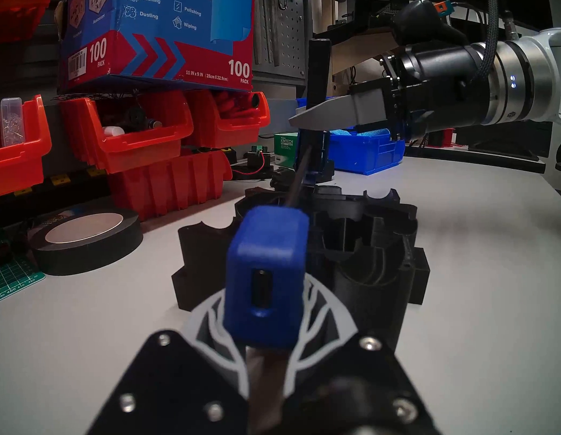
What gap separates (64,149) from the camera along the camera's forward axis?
1.151 ft

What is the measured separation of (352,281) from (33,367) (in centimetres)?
18.2

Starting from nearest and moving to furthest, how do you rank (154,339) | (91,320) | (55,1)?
1. (154,339)
2. (91,320)
3. (55,1)

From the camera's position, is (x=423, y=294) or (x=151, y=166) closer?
(x=423, y=294)

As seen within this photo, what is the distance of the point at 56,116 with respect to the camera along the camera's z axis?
28.0 centimetres

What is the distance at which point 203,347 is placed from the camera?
75mm

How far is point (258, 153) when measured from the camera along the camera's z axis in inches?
19.61

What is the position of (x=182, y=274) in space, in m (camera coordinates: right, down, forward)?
(-0.060, 0.036, 0.157)

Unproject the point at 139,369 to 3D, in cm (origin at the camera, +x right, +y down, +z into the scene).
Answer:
(-3.7, 4.0, 6.2)

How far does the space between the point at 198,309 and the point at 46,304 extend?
16.5 cm

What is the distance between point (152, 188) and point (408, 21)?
1.050ft

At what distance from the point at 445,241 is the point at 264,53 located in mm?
554

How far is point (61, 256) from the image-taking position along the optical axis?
0.642 ft

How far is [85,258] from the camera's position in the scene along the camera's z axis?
206 mm

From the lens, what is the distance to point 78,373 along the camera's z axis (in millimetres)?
114

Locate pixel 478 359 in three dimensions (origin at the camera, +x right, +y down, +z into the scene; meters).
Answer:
(0.106, 0.075, 0.121)

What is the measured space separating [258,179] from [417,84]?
356 millimetres

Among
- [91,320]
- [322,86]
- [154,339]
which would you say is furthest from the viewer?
[322,86]

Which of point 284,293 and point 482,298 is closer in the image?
point 284,293

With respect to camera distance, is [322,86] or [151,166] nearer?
[322,86]

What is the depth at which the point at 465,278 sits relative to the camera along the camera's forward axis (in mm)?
191

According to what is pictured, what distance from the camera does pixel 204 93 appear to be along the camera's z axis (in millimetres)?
291

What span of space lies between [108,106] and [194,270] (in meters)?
0.270
